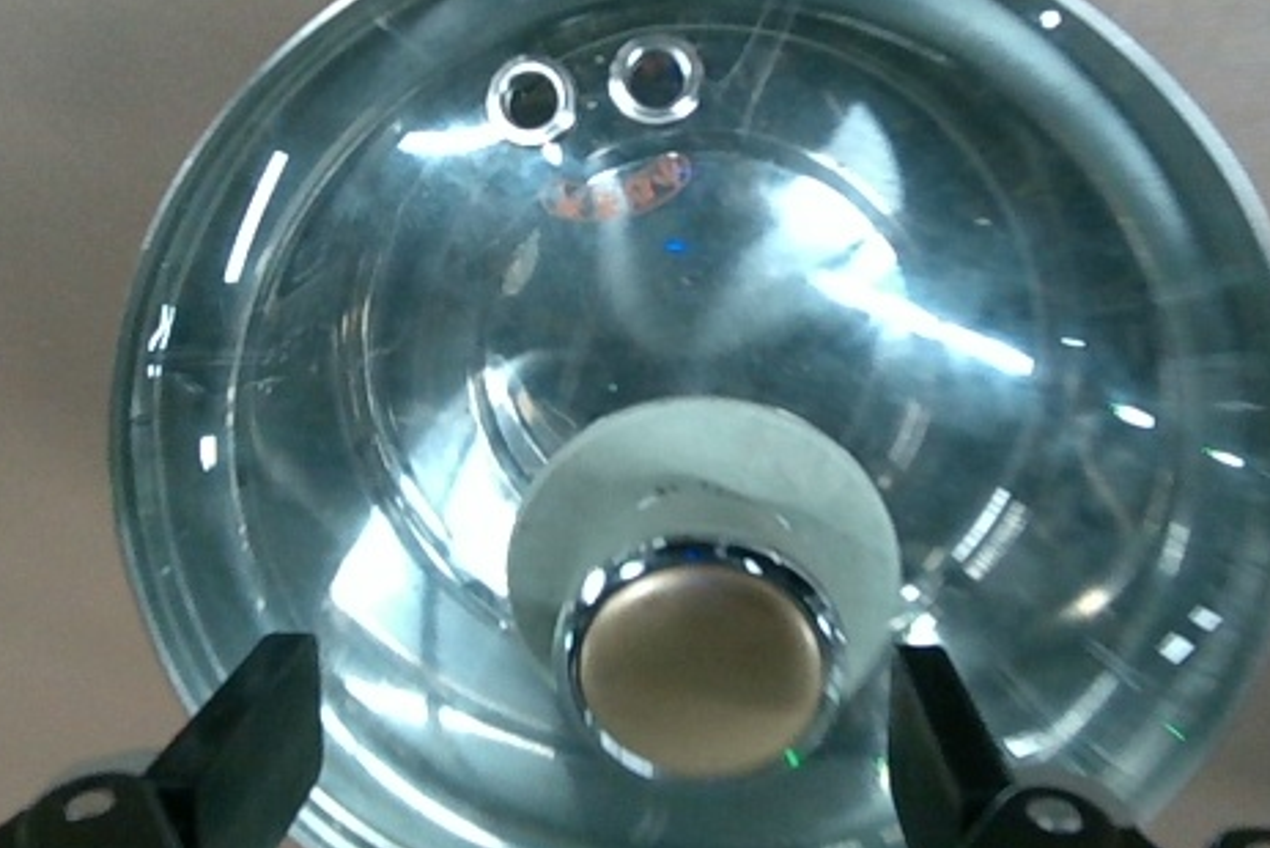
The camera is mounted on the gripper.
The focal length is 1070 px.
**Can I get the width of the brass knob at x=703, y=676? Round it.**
Around 4 cm

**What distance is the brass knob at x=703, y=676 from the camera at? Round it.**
Around 15 cm

